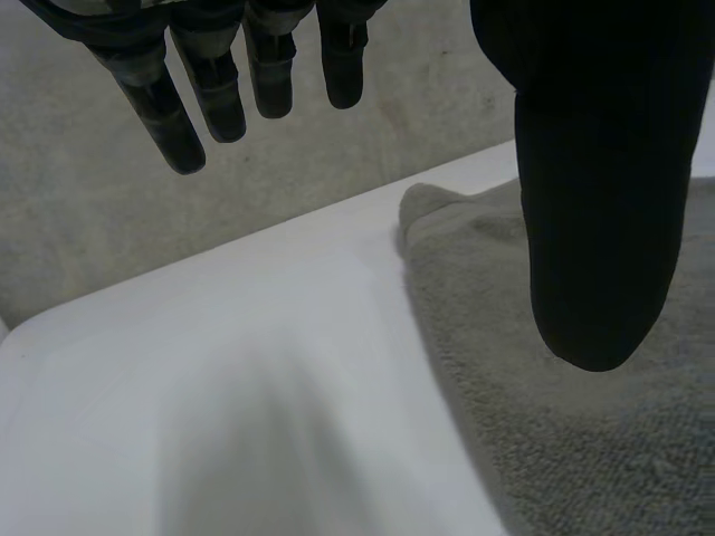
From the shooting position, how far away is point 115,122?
53.9 centimetres

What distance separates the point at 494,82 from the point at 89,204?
0.642 metres

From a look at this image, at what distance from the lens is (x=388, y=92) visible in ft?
2.187

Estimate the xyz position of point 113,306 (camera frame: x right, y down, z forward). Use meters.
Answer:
(-0.293, 0.042, 0.522)

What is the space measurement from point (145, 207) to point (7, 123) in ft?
0.550

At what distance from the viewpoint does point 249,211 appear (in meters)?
0.638

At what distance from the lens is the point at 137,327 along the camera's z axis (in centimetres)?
45.5

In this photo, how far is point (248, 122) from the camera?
1.968 feet

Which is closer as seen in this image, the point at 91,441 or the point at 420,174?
the point at 91,441

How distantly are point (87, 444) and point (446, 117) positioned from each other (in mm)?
652

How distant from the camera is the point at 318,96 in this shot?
2.055 feet

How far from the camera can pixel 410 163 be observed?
71.8cm

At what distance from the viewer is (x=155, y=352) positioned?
39.9 centimetres

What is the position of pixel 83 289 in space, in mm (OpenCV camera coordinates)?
(-367, 24, 580)

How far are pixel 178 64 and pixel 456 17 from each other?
16.54 inches

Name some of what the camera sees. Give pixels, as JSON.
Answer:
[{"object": "towel", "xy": [581, 447]}]

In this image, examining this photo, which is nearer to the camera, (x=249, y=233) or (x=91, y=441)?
(x=91, y=441)

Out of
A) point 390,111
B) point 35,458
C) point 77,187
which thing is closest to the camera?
point 35,458
